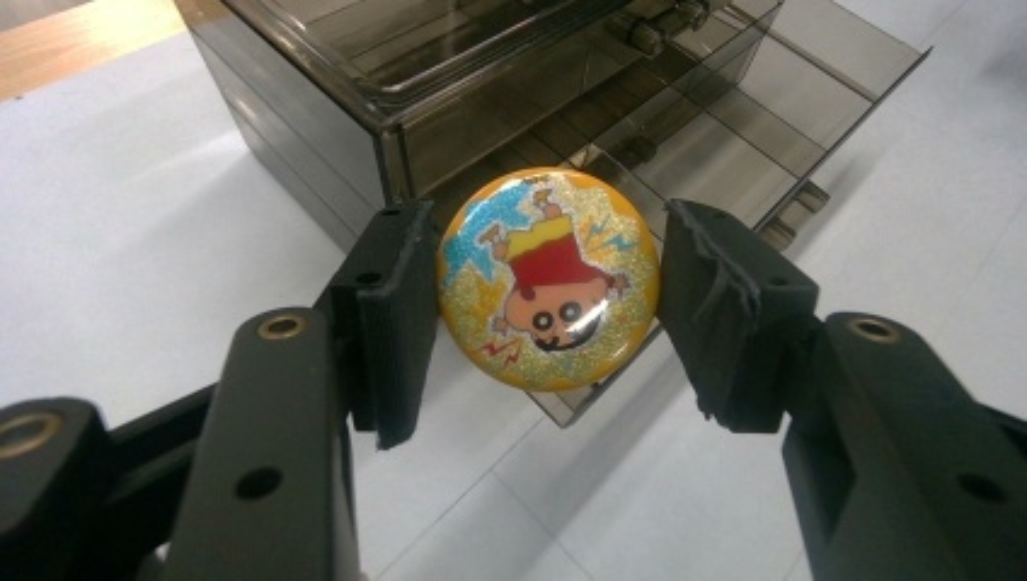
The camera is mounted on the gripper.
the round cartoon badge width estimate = 1.6 inches.
